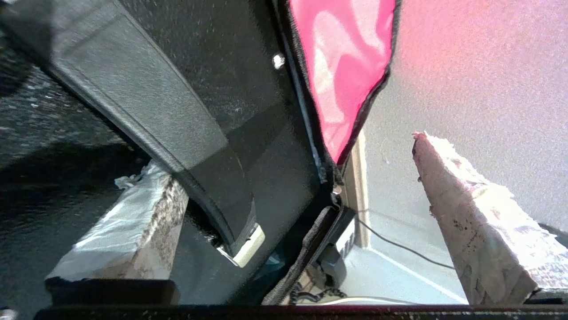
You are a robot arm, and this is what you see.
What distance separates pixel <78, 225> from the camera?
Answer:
11.8 centimeters
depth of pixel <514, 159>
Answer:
34.2 centimeters
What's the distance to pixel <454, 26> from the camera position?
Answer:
27.9 centimeters
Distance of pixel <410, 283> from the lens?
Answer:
72.7 centimeters
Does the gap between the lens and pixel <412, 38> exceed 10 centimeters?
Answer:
Yes
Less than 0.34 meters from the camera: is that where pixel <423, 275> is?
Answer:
No
